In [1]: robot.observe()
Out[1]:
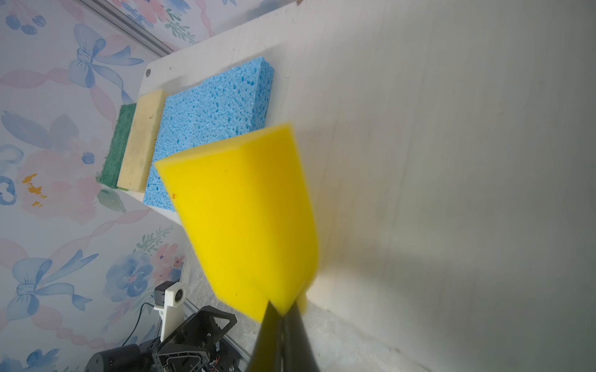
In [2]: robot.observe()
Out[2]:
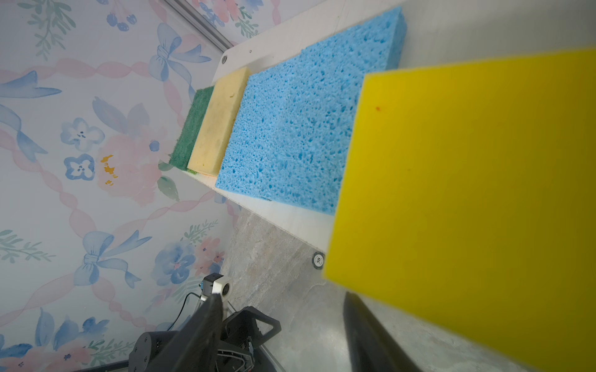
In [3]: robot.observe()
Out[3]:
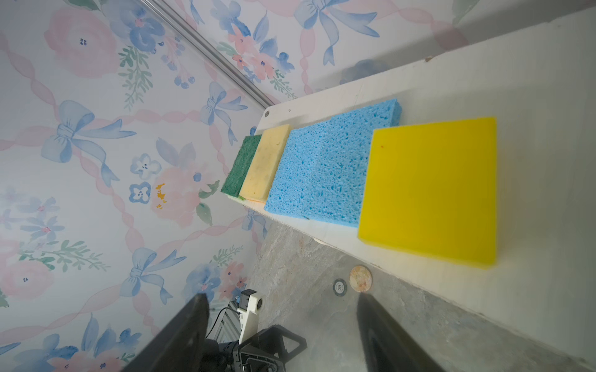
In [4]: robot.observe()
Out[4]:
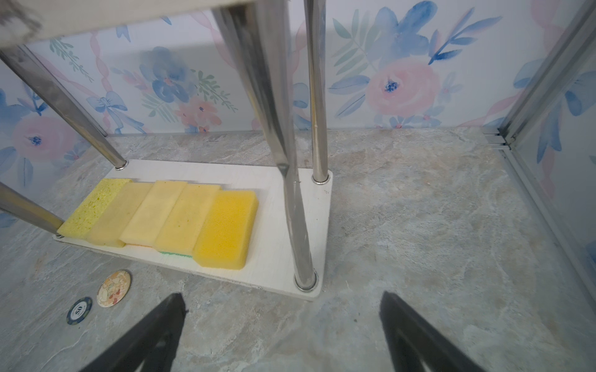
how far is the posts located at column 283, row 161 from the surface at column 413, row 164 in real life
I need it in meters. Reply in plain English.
It comes to 0.425 m.
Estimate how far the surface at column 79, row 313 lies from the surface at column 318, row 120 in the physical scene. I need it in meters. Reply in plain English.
They're about 0.496 m apart.
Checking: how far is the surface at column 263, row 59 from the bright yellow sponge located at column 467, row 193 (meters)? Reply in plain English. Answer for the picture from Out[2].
Roughly 0.244 m.
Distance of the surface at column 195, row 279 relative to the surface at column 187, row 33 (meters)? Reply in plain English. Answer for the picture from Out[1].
I get 0.712 m.
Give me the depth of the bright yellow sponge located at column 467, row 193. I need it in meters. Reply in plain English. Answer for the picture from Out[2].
Roughly 0.067 m.
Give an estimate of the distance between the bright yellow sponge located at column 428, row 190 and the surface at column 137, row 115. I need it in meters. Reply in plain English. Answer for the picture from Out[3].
Close to 0.711 m.
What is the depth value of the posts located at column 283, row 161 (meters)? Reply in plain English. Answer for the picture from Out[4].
About 0.095 m.
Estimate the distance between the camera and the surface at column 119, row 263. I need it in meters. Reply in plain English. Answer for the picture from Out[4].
It's roughly 0.407 m from the lens.
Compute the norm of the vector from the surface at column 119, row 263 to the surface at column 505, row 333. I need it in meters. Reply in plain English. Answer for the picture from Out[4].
Approximately 0.608 m.
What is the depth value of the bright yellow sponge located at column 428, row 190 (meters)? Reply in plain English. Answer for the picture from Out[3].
The bright yellow sponge located at column 428, row 190 sits about 0.134 m away.
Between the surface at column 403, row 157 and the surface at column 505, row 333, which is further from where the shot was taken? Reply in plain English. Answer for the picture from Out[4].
Probably the surface at column 403, row 157.
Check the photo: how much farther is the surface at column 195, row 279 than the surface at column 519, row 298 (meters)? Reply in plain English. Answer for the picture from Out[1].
0.641 m farther.
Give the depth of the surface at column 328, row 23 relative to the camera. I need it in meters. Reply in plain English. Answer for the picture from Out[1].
Roughly 0.148 m.
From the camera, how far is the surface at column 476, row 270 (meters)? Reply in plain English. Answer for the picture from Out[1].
0.082 m or so.
